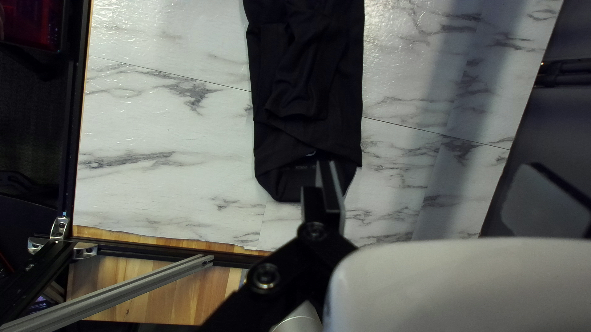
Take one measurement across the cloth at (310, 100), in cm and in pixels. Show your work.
Physical size ≈ 18.6 cm
Opposite edges: (252, 100), (361, 100)
Apparent size = 361 - 252 = 109 px
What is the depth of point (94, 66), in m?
0.480
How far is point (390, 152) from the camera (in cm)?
60.2
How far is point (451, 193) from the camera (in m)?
0.648
